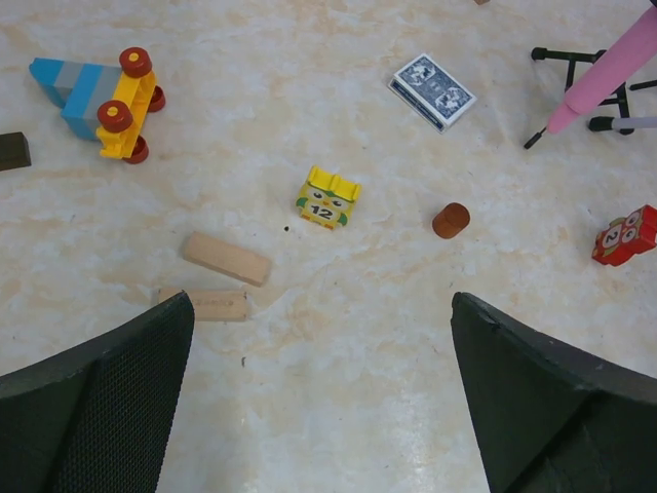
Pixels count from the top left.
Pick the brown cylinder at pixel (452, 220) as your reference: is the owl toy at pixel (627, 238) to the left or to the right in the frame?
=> right
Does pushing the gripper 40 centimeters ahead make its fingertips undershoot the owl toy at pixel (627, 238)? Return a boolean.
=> false
